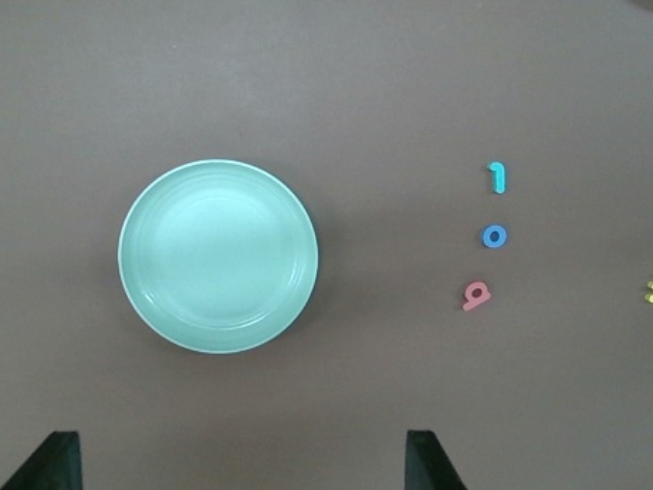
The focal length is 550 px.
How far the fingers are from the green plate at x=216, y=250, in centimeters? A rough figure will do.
41 cm
